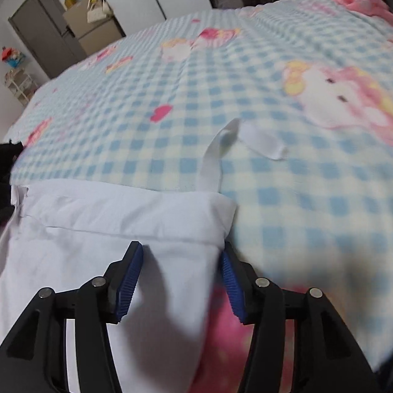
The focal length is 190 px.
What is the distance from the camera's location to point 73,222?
151 mm

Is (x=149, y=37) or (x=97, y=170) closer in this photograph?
(x=97, y=170)

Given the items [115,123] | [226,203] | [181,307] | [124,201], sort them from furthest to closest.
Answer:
1. [115,123]
2. [124,201]
3. [226,203]
4. [181,307]

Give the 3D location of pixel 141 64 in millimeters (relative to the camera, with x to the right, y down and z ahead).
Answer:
(-118, -302, 342)

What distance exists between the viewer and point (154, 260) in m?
0.11

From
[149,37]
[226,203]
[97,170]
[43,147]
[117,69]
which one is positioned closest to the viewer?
[226,203]

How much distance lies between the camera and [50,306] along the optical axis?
1.96 inches

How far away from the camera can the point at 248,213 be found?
12.4 cm

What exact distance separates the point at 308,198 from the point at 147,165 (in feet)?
0.46

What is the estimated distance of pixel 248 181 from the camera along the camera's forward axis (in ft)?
0.45

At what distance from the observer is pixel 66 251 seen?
137 mm

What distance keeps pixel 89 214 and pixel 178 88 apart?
0.20m

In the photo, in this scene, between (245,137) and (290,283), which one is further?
(245,137)

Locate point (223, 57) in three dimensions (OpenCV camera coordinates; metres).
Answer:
(0.052, -0.229, 0.249)

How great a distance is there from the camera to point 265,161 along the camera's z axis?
140 mm

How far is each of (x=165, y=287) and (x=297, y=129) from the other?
165 millimetres

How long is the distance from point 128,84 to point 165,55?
125 millimetres

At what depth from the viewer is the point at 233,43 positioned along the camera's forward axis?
0.27 m

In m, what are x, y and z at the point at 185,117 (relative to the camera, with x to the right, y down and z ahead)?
(-0.010, -0.086, 0.192)

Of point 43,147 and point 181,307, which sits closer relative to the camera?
point 181,307

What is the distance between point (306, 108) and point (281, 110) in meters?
0.03

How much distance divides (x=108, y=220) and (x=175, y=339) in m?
0.10

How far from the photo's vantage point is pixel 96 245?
13.3 cm
